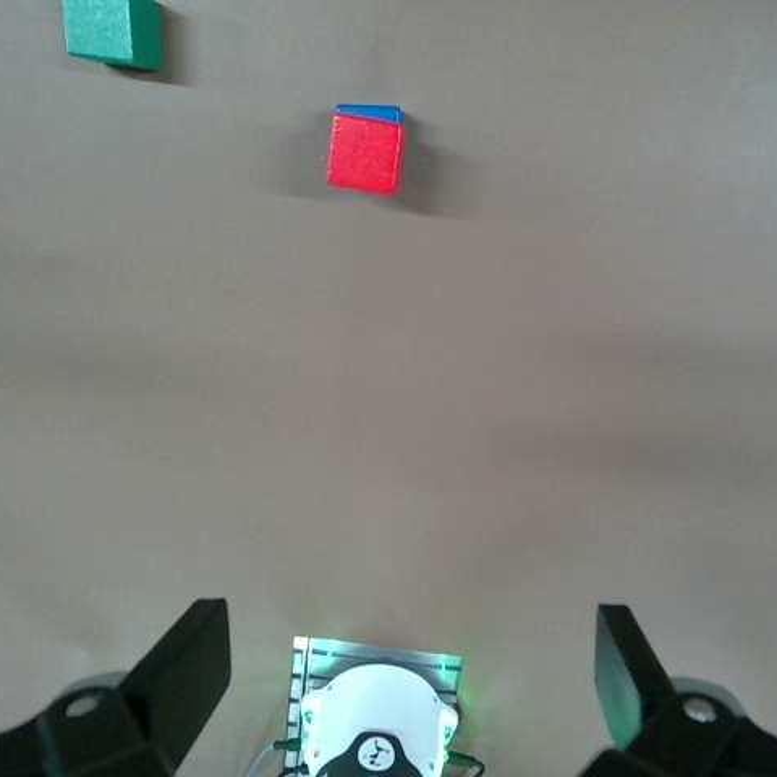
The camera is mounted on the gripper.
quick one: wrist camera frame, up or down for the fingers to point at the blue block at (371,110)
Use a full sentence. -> Seen from the hand camera, aiming at the blue block at (371,110) calls for a shift up.
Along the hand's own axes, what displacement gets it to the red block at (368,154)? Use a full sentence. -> Expressed in the hand's own frame, the displacement to the red block at (368,154) is 55 millimeters left, 200 millimeters up and 329 millimeters forward.
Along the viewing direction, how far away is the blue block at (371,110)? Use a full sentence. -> The blue block at (371,110) appears at a camera distance of 483 millimeters.
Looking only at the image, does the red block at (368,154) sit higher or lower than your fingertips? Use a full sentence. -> In the image, the red block at (368,154) appears higher than the fingertips.
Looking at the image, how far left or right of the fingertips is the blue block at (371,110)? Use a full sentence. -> Measured sideways from the fingers, the position of the blue block at (371,110) is 55 millimeters left.
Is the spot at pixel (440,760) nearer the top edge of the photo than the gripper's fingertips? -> No.
